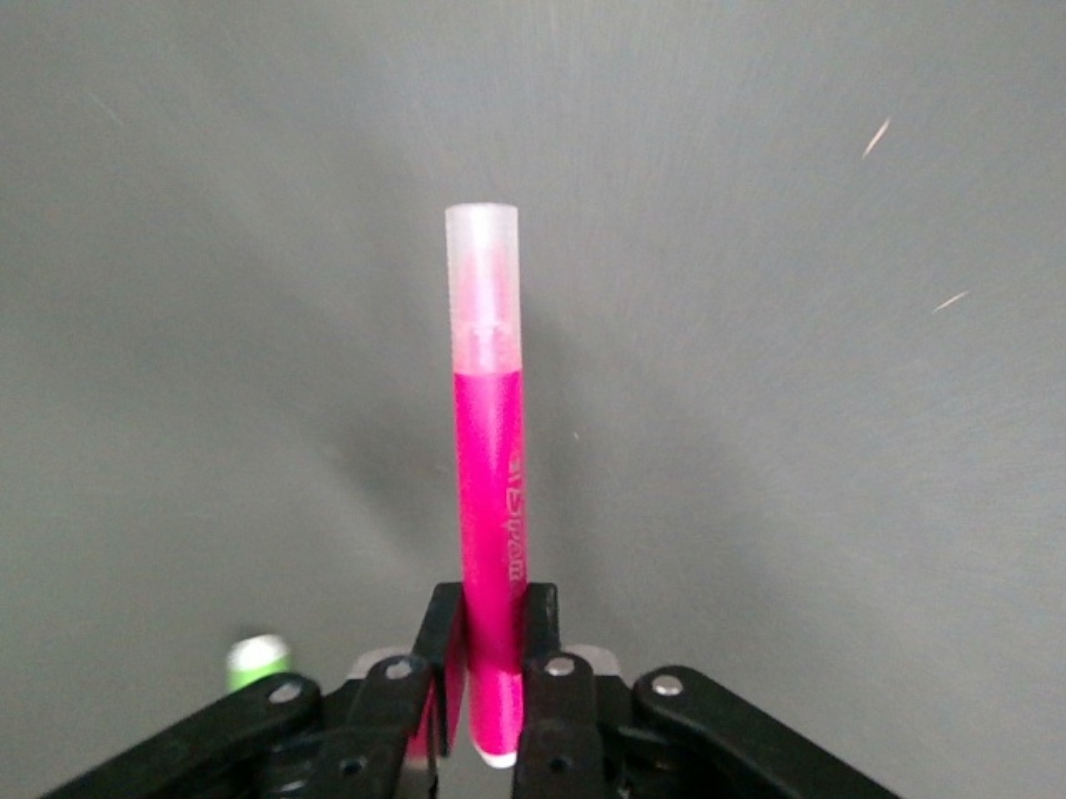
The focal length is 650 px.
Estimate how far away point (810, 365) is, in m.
0.204
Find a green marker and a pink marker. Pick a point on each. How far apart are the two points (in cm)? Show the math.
Green marker: at (260, 656), depth ≈ 23.8 cm
Pink marker: at (483, 232), depth ≈ 12.9 cm
Offset in the image plane ≈ 15.8 cm
Depth offset = 23.8 - 12.9 = 10.9 cm
Straight-line distance = √(offset in the image plane² + depth offset²) = √(15.8² + 10.9²) = 19.2 cm
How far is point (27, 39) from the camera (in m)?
0.211
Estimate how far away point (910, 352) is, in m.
0.200
